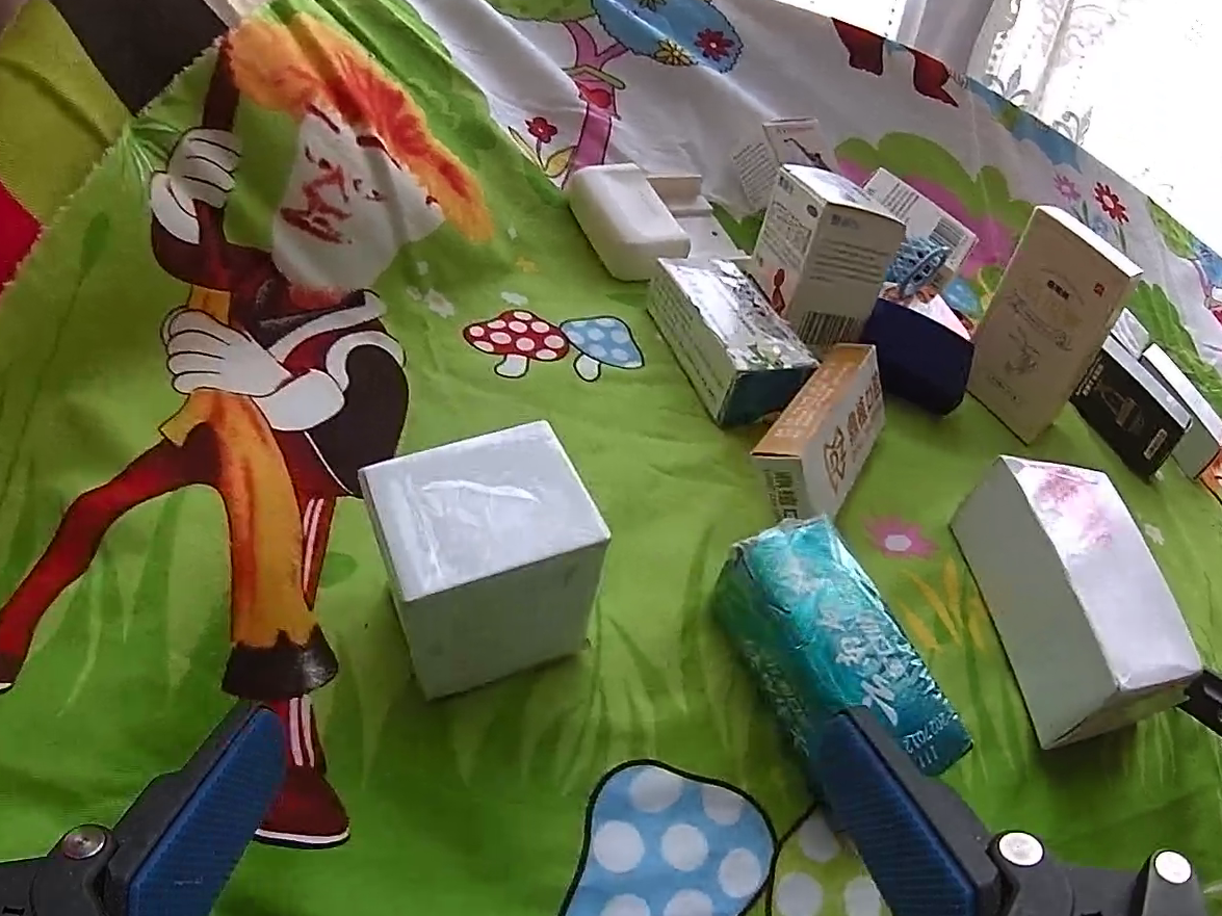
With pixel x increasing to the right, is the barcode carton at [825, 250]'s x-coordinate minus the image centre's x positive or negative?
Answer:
positive
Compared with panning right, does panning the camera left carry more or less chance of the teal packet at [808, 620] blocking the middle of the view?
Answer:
less
